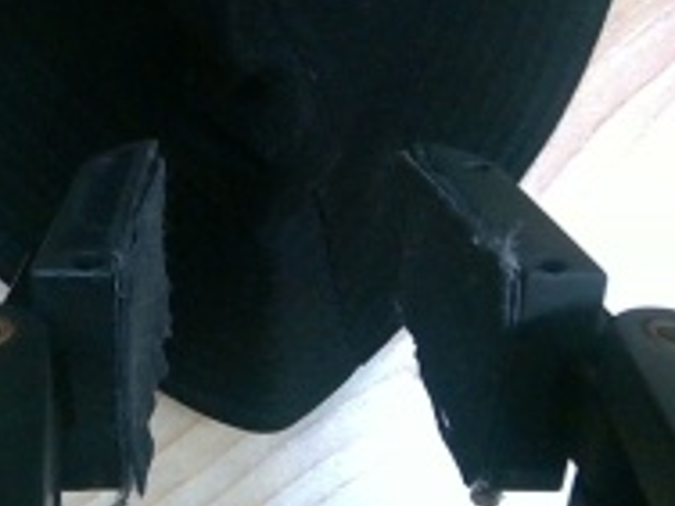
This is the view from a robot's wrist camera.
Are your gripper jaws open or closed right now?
My gripper jaws are open, with a clear gap between them.
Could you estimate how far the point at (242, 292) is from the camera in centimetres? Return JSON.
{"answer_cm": 19.2}
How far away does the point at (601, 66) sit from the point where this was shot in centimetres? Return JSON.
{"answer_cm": 23.5}
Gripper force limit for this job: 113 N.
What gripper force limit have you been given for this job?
The gripper force limit is 113 N.
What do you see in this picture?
I see my two dark gripper jaws held in front of a large dark, fabric-like object lying on a pale wood-grained surface.
